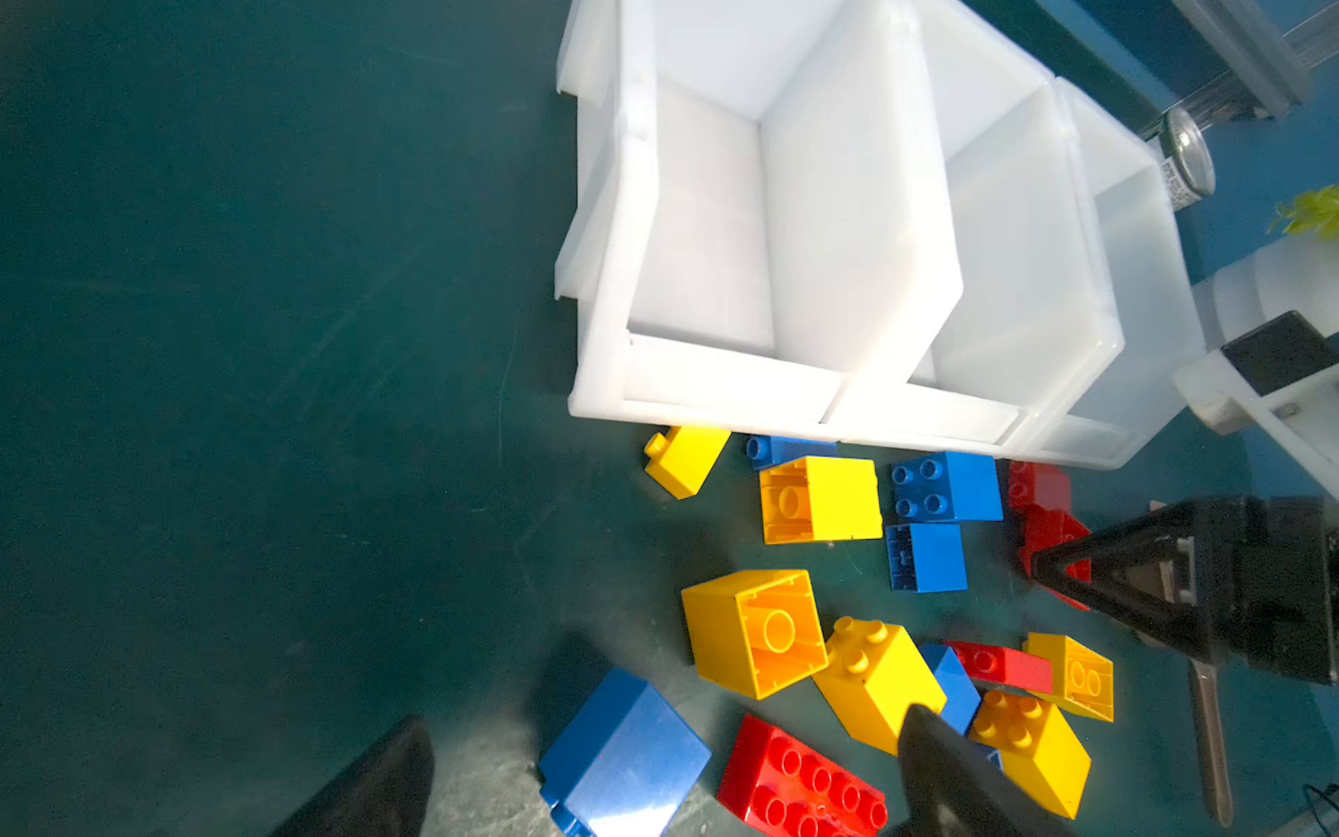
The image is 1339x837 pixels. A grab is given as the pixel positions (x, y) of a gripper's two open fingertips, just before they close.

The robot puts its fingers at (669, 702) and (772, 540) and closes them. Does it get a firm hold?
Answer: Yes

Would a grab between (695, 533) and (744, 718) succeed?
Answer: Yes

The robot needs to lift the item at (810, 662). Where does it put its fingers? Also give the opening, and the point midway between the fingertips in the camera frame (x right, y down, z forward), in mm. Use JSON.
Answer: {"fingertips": [[690, 518], [772, 725]], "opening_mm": 81, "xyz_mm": [26, 62, 181]}

